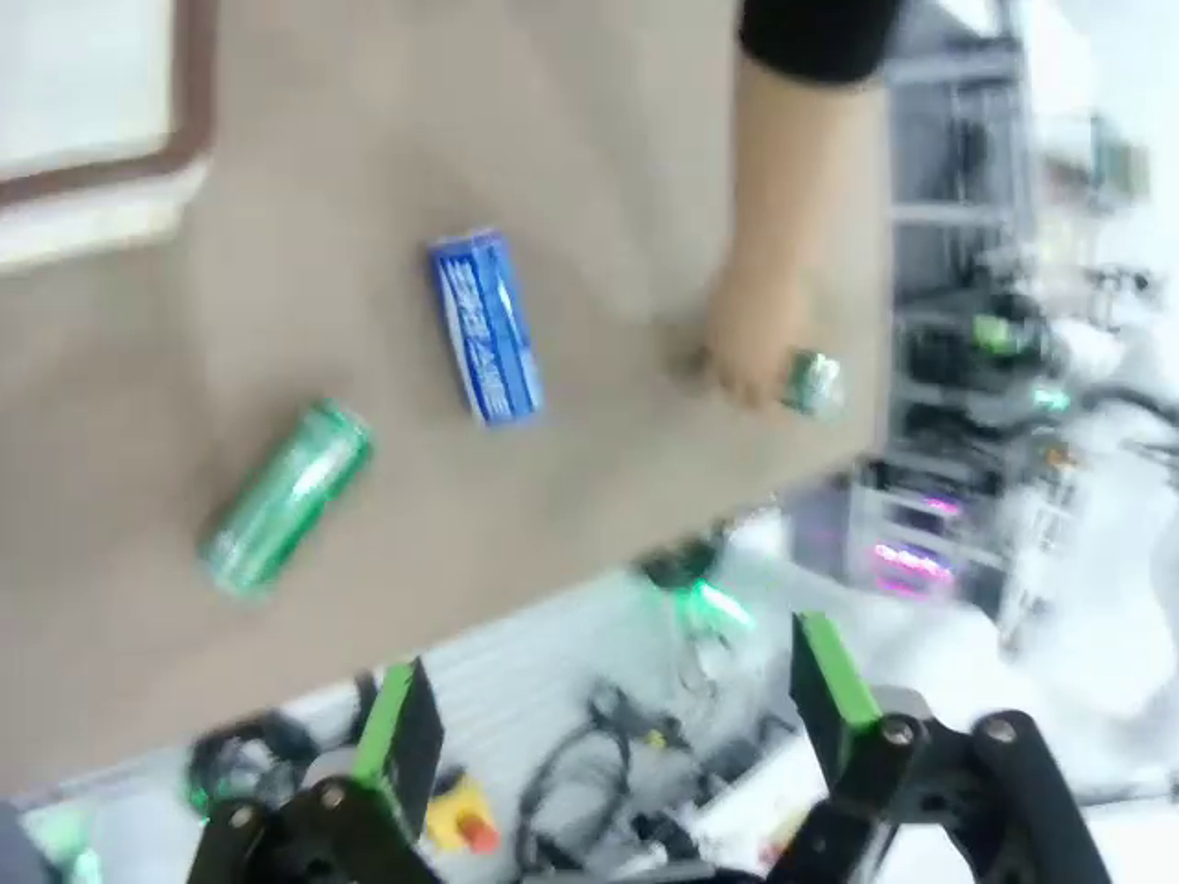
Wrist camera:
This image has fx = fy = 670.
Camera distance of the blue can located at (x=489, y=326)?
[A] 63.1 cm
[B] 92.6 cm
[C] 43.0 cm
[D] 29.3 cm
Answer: C
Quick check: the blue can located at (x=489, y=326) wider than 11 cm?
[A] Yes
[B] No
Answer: B
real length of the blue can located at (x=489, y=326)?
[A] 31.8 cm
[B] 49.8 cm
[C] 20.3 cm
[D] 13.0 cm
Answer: D
